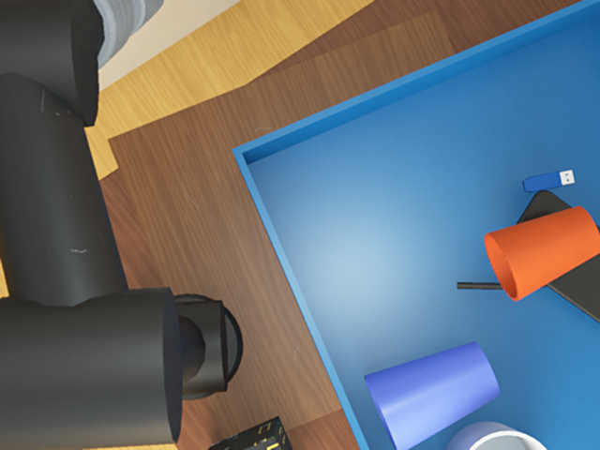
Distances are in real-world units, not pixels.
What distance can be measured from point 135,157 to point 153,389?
0.57 meters

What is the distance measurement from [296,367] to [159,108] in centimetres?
91.4

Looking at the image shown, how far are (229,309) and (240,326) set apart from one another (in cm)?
2.0

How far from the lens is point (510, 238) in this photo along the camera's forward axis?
897 mm

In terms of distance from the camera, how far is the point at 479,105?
1.01 metres

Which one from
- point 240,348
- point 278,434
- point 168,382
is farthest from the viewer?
point 240,348

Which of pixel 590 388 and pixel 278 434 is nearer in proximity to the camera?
pixel 278 434

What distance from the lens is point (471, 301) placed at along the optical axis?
3.235 feet

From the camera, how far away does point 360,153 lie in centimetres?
100.1

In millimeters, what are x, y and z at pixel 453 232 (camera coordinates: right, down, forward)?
(149, 7, 993)

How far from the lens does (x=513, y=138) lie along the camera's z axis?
1003mm

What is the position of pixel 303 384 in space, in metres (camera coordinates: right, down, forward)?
(0.003, 0.153, 0.980)

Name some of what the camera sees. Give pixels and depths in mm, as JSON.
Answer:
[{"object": "USB stick", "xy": [547, 181], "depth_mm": 958}]

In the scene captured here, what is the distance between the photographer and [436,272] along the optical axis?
98.9cm

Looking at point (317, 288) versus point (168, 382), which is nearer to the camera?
point (168, 382)

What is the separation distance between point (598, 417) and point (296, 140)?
1.281 ft

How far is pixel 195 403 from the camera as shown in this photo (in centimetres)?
97.9

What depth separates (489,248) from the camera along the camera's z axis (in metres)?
0.94
